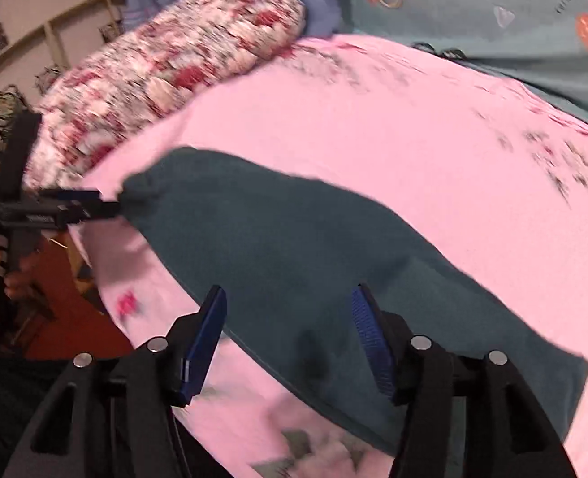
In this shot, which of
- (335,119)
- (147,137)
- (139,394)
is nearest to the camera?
(139,394)

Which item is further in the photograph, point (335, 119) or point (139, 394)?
point (335, 119)

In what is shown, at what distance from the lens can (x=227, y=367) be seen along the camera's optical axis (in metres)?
0.18

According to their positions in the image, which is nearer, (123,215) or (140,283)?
(140,283)

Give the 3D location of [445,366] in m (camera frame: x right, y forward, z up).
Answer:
(0.043, 0.064, -0.037)

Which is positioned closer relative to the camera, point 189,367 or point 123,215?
point 189,367

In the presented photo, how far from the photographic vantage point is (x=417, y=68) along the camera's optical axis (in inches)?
18.73

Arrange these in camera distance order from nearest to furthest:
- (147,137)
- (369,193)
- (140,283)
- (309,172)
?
(140,283) < (369,193) < (309,172) < (147,137)

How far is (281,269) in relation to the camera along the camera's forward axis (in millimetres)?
228

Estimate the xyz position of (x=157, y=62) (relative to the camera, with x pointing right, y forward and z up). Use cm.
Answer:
(-29.8, 45.3, 37.8)

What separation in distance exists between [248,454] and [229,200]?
0.24 meters

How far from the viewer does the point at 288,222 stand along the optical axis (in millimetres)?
261

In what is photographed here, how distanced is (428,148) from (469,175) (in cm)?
7.0

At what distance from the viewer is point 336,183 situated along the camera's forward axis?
0.30m

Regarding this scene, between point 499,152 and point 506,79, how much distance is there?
0.923ft

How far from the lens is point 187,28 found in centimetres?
55.4

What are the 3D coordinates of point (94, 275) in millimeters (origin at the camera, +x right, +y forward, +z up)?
(-220, 245, -44)

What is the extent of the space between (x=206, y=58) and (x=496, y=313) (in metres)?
0.66

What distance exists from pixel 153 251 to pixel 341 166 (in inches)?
9.14

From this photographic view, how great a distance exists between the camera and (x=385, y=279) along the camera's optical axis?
211mm

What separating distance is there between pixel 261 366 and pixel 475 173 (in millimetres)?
316

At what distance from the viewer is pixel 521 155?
0.946 ft

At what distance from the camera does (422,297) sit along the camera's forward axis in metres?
0.19
